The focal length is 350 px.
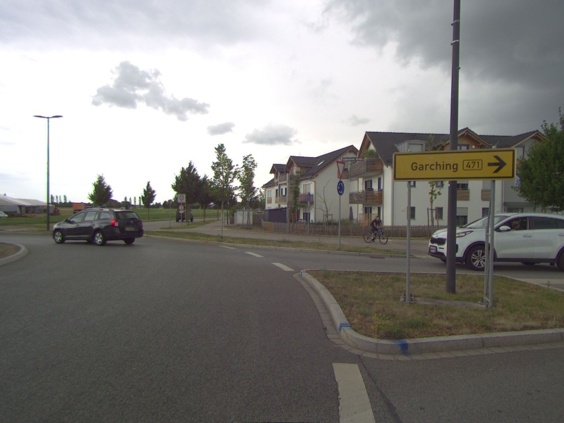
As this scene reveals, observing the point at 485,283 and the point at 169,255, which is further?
the point at 169,255

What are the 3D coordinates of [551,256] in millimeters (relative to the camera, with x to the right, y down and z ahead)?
(7706, 1226, 9902)

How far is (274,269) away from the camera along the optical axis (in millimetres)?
8648

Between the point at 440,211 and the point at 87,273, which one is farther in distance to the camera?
the point at 440,211

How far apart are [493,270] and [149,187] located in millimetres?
54850

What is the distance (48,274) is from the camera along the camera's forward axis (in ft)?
24.2

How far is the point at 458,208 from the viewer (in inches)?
1292

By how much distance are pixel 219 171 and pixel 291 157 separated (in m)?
29.8

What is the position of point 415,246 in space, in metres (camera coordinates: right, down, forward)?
(6.39, 1.61, 16.57)

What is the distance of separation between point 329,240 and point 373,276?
11.8 meters

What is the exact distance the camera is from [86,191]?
142 feet

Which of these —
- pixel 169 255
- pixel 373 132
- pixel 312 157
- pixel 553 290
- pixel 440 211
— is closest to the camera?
pixel 373 132

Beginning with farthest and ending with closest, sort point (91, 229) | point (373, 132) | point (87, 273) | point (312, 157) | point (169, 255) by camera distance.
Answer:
point (312, 157)
point (91, 229)
point (169, 255)
point (87, 273)
point (373, 132)

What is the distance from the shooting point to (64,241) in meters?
15.3

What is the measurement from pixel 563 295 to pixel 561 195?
14715 millimetres

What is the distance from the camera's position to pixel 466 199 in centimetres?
3286

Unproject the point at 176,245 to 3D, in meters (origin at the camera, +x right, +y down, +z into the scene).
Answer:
(-4.27, 1.33, 14.01)

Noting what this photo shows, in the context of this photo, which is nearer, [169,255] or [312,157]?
[169,255]

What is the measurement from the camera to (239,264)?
370 inches

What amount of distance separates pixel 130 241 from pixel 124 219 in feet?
5.49

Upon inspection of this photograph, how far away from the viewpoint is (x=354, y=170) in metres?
37.3

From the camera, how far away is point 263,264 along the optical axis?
9.34 metres

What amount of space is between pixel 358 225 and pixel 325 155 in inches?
840
